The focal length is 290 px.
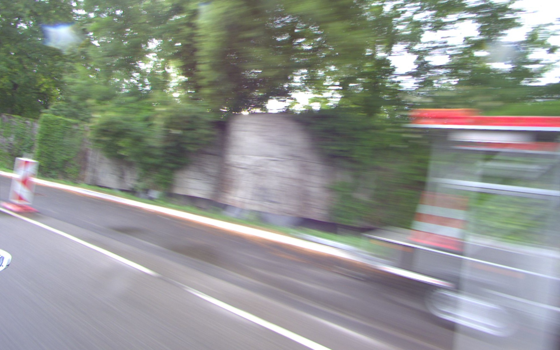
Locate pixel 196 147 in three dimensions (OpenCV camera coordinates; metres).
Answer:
(-3.39, -1.36, 11.50)

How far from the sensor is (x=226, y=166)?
37.8 ft

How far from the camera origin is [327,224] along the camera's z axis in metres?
9.67

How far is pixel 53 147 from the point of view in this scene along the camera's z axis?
18.7m

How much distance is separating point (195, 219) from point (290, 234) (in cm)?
317

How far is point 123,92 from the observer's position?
15704 millimetres

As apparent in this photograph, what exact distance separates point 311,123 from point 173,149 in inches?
236

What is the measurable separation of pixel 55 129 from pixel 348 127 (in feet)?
61.0

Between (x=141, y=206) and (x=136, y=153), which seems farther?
(x=136, y=153)

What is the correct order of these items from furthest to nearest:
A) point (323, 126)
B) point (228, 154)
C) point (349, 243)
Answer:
point (228, 154) → point (323, 126) → point (349, 243)

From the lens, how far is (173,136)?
12.5 meters

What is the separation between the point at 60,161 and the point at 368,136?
19539 mm

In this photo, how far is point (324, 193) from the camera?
1022 centimetres

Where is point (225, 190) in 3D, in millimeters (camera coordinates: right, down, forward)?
(-2175, 296, 11206)

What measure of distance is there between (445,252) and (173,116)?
9.69 metres

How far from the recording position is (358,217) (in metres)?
10.6

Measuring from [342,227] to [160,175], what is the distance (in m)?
7.83

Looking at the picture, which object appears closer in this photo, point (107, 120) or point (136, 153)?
point (107, 120)

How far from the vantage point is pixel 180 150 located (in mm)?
12472

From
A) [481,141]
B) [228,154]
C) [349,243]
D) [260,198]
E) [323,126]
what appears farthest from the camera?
[228,154]

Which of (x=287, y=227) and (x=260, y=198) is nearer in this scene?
(x=287, y=227)

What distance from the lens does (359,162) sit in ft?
33.8

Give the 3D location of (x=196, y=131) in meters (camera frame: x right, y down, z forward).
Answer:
(-3.42, -1.98, 11.59)
